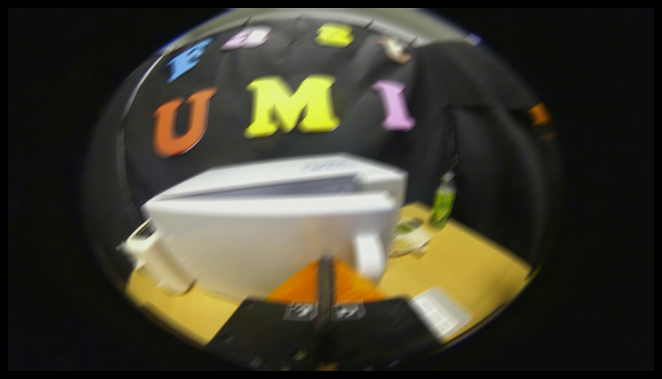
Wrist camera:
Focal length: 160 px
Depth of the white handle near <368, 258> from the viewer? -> I'd say 4.7 inches.
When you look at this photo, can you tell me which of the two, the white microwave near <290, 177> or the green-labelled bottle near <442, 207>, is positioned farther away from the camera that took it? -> The green-labelled bottle is the farther one.
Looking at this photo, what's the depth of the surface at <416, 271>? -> Looks like 11.4 inches.
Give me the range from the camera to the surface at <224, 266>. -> About 5.2 inches.
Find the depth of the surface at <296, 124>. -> 22.0 inches.
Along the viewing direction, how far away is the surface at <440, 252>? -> I'd say 12.9 inches.
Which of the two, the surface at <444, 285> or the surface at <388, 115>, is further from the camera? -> That would be the surface at <388, 115>.
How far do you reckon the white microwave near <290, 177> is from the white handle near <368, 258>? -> 5.9 inches
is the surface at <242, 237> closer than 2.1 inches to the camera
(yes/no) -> no
